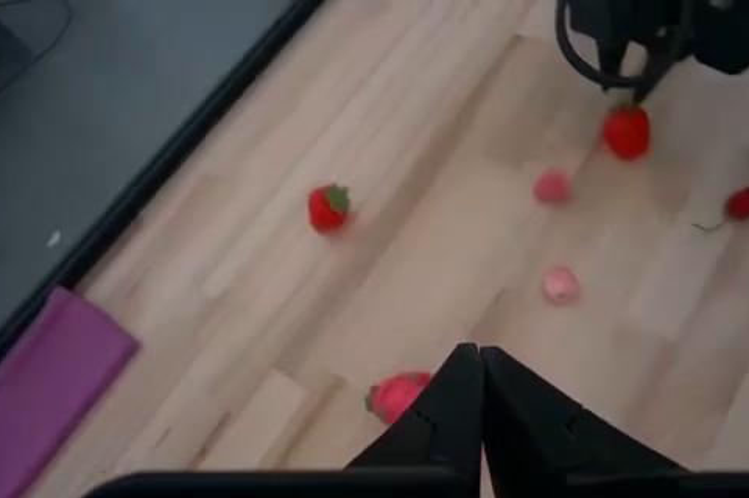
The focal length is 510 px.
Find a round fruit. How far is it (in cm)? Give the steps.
Location: (397, 394)
Opposite edges: (374, 414), (411, 372)
Size in the image = sqrt((411 - 374)^2 + (414 - 372)^2) = 56 px
True size ≈ 4.1 cm
Depth = focal length * true size / size in the image = 510 * 4.1 / 56 = 37.3 cm
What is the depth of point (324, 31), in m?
0.59
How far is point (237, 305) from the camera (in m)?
0.47
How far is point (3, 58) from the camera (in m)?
2.22
